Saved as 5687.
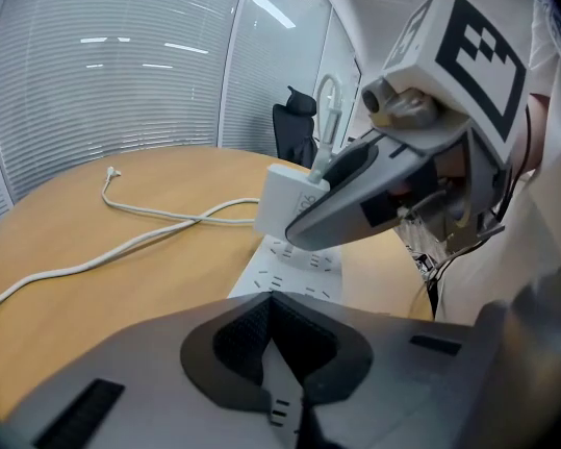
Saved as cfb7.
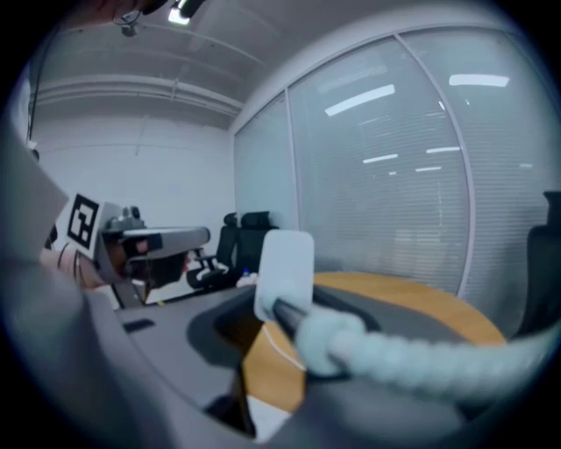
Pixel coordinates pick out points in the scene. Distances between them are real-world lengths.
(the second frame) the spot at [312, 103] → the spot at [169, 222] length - 196.3 centimeters
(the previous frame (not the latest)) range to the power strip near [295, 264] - 13.9 centimeters
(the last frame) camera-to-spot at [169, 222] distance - 135.3 centimeters
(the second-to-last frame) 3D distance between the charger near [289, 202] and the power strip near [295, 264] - 5.7 centimeters
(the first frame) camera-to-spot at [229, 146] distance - 88.6 centimeters
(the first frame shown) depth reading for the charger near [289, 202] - 11.6 centimeters
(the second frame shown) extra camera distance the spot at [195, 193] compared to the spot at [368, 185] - 91.2 centimeters
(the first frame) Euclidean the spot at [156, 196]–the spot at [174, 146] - 55.9 centimeters
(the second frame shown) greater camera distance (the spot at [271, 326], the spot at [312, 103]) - the spot at [312, 103]
